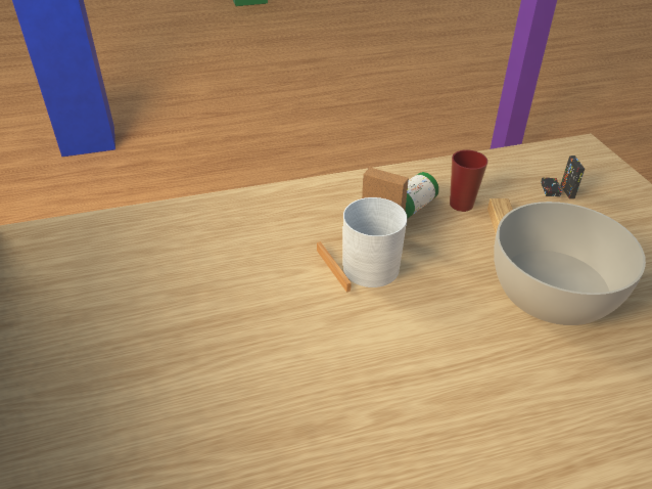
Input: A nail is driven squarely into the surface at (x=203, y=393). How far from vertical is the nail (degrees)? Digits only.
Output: 0
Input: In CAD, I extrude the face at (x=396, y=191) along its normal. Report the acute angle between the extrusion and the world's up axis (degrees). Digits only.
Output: 90
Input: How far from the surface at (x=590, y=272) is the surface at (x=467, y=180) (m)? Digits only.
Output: 0.293
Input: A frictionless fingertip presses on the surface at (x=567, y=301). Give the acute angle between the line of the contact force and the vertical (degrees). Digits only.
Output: 86
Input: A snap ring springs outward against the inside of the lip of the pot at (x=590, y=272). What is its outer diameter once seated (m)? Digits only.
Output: 0.240
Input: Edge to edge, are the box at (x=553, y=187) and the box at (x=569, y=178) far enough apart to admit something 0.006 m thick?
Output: Yes
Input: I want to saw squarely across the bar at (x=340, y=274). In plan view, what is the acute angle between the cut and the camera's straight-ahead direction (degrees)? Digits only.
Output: 64
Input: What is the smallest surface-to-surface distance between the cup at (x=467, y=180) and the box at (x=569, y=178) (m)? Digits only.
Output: 0.207
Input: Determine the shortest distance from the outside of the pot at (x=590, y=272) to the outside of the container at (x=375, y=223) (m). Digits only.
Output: 0.161
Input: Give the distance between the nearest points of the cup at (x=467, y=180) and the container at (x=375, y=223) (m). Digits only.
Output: 0.198
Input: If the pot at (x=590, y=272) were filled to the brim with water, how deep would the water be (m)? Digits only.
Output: 0.098
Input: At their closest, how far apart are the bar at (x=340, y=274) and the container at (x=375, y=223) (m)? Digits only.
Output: 0.010
